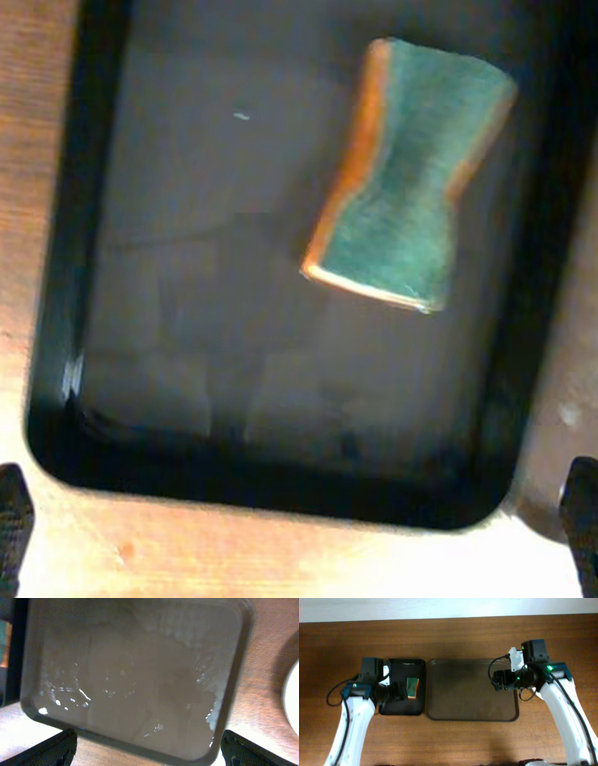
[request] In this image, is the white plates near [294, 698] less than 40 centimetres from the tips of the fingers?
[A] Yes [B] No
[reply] [A]
